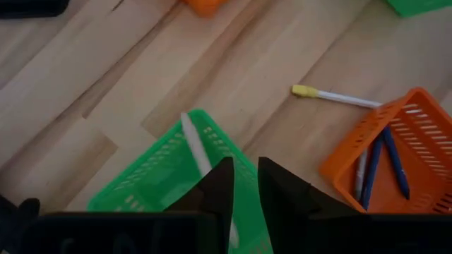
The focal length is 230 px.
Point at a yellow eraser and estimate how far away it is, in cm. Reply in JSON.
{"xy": [305, 91], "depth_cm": 23.2}
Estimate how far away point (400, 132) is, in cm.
23.7
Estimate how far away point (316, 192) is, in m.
0.069
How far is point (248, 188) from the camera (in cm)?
22.4
